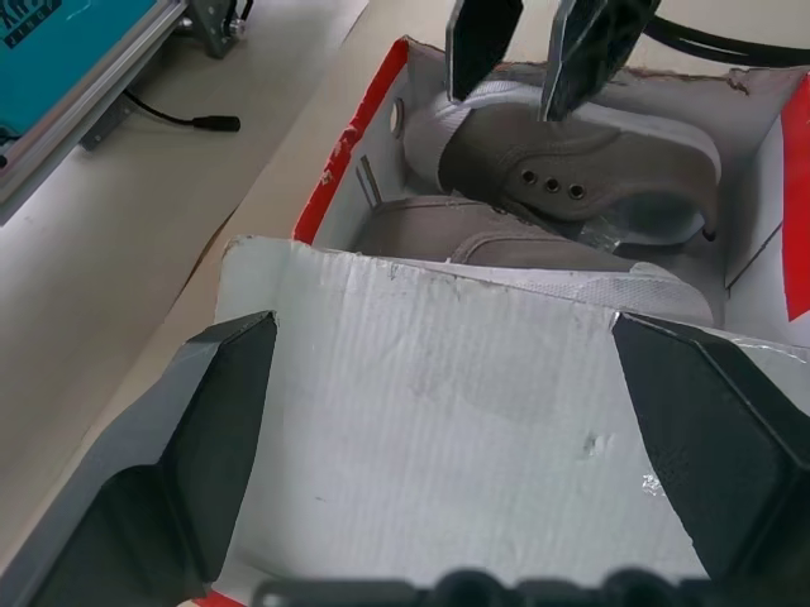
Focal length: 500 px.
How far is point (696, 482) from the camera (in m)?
0.08
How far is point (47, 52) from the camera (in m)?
0.30
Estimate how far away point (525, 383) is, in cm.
15.3
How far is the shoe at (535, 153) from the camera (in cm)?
24.5
